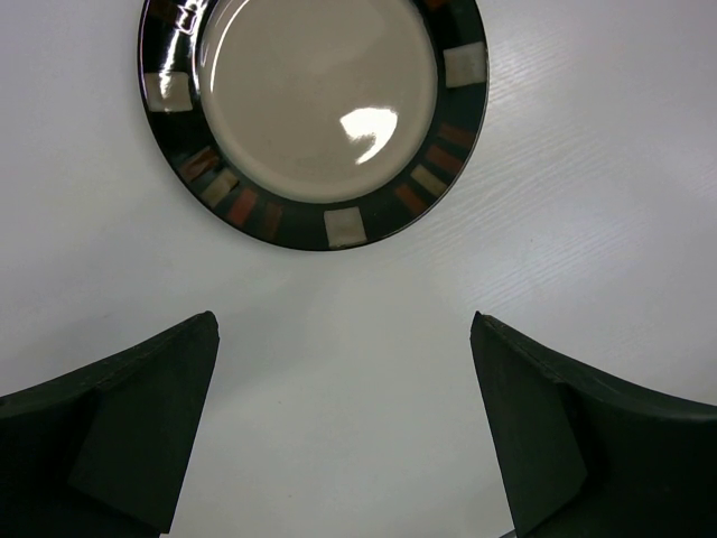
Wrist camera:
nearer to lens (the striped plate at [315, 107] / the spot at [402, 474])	The striped plate at [315, 107]
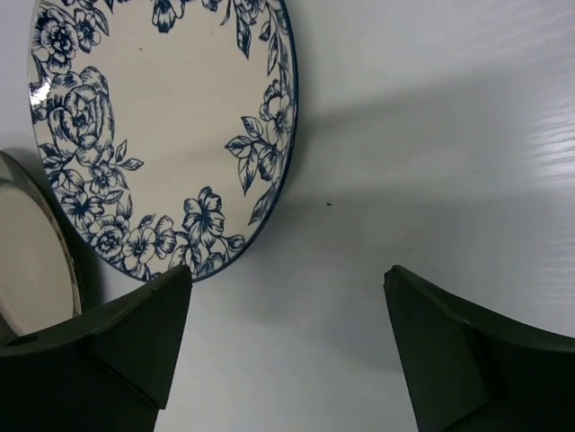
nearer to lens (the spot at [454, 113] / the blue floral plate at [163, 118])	The spot at [454, 113]
